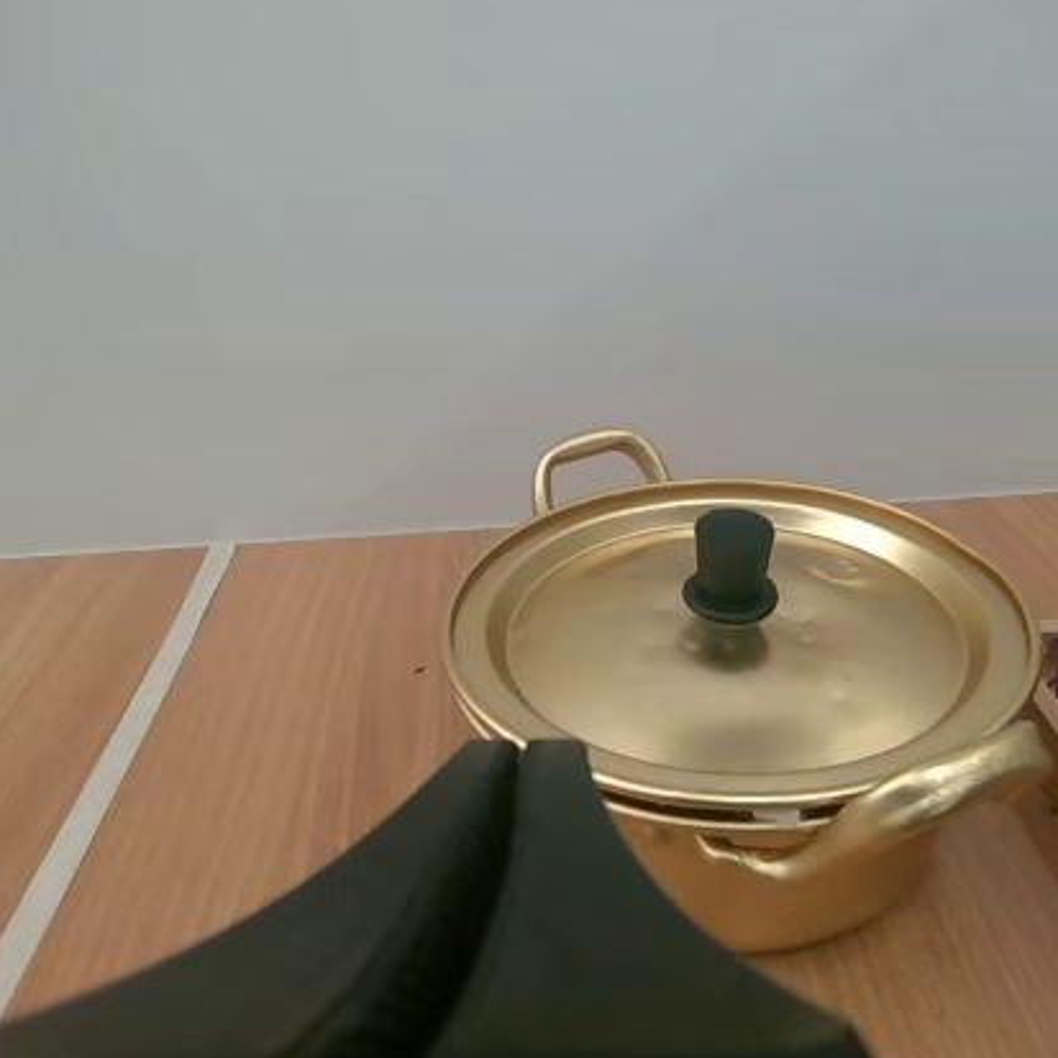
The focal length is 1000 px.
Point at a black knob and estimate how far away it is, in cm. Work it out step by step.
Location: (731, 564)
Endpoints: (730, 508), (730, 623)
Size in the image = 623 - 508 = 115 px
True size: about 3.3 cm
Distance = focal length * true size / size in the image = 1000 * 3.3 / 115 = 28.7 cm
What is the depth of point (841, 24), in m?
0.404
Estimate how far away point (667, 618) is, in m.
0.291
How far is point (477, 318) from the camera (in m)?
0.454
